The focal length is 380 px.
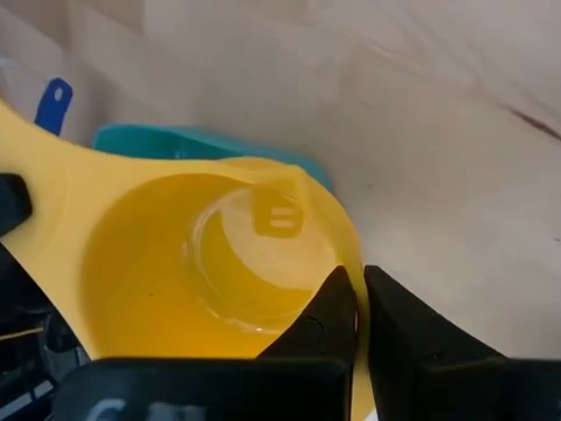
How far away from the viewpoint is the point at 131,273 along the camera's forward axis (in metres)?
0.128

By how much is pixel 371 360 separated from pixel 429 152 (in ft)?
0.364

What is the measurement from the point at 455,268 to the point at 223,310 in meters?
0.112

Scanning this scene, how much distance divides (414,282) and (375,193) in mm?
51

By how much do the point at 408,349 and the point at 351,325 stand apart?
1.2cm

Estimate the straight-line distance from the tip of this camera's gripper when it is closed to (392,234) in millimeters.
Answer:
92

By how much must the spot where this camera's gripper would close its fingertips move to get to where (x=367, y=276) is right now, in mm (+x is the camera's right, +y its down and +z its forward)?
(1, -3, -13)

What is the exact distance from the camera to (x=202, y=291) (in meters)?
0.139

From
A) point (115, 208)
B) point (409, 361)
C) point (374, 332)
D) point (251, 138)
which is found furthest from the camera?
point (251, 138)

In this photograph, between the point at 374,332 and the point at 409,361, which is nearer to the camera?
the point at 409,361

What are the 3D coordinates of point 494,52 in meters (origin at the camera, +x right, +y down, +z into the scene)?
(0.083, -0.061, 0.138)

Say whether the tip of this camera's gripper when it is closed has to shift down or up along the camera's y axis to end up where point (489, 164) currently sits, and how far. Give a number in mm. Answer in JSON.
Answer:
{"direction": "up", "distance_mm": 40}

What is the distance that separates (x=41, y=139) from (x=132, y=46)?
174 mm

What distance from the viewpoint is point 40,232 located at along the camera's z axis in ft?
0.403

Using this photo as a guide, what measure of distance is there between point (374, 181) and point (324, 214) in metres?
0.096

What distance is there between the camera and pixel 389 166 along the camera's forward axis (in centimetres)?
18.0

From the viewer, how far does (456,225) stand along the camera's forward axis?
0.554ft

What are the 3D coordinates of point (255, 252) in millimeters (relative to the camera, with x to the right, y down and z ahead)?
(-8, 15, 134)

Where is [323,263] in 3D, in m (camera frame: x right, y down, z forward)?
(0.014, 0.018, 0.125)

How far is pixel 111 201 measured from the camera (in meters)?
0.112

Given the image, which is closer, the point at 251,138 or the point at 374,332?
the point at 374,332

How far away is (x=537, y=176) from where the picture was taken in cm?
14.2

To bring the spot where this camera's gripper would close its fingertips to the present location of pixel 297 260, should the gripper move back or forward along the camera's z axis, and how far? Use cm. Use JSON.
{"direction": "forward", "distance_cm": 2.1}

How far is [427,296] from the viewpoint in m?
0.191

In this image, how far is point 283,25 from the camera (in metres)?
0.191

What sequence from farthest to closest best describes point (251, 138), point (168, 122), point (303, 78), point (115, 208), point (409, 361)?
point (168, 122)
point (251, 138)
point (303, 78)
point (115, 208)
point (409, 361)

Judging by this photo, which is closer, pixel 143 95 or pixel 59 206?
pixel 59 206
